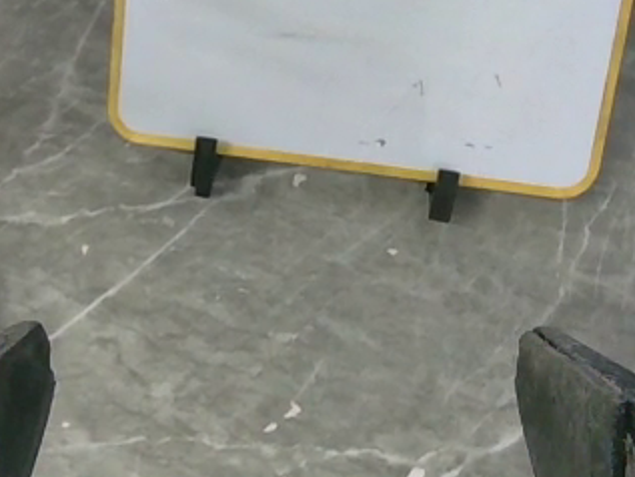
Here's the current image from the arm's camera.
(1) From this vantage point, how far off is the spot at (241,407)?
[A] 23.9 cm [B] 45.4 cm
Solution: [B]
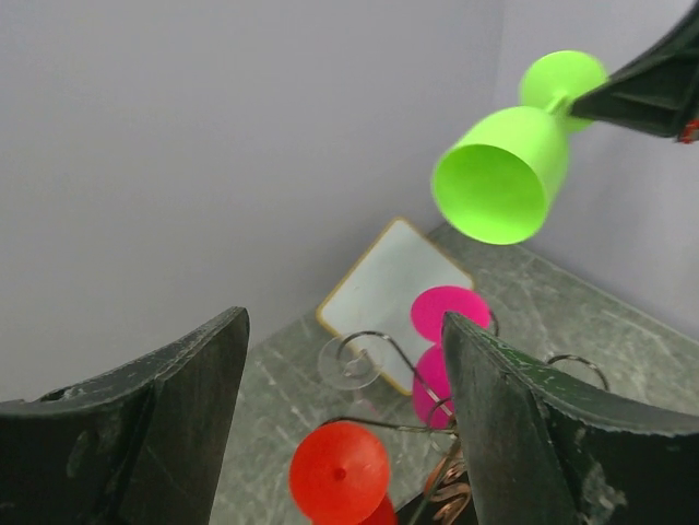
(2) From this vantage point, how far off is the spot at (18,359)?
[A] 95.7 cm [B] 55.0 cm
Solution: [B]
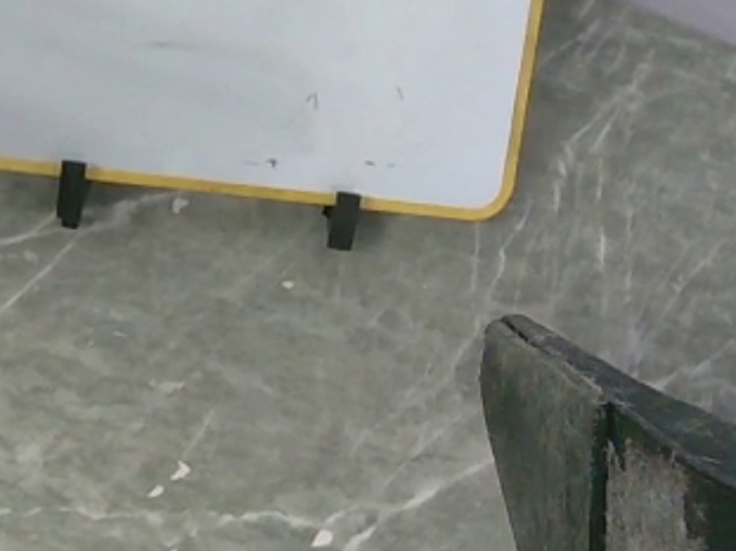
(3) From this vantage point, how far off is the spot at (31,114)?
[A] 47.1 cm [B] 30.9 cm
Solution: [A]
